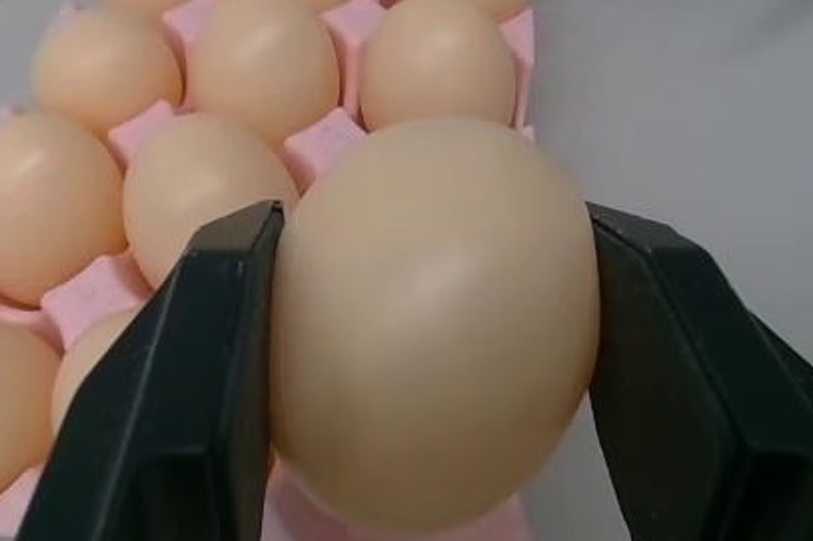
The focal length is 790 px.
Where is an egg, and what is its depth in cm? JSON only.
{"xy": [434, 316], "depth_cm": 7.8}
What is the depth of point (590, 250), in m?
0.088
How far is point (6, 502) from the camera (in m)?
0.136
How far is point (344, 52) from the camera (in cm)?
20.0
